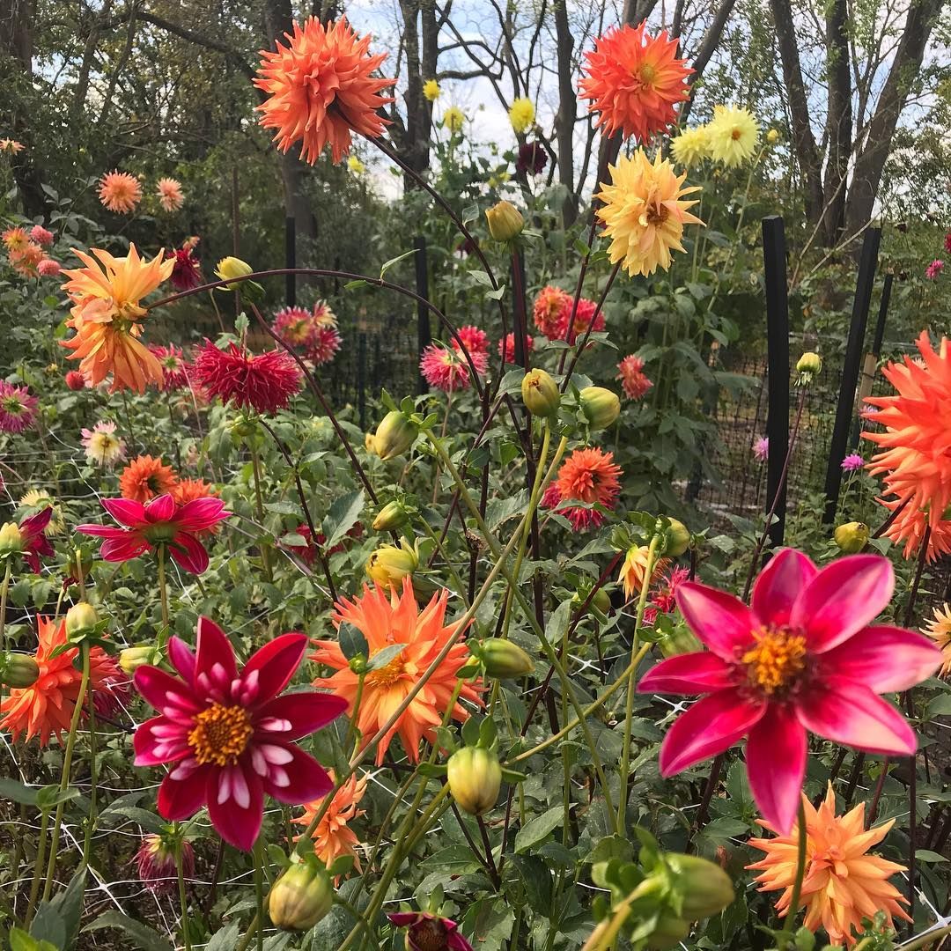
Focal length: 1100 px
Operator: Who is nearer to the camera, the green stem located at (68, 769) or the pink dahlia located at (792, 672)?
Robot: the pink dahlia
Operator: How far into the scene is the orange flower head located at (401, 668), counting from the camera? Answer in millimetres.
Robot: 611 millimetres
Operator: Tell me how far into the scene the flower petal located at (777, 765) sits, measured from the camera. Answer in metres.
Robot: 0.451 metres
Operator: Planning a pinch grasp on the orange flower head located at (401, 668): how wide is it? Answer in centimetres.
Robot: 9.7 centimetres
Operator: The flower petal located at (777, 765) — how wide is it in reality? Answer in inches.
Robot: 0.9 inches
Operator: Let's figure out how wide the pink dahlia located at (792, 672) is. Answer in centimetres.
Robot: 11.8 centimetres
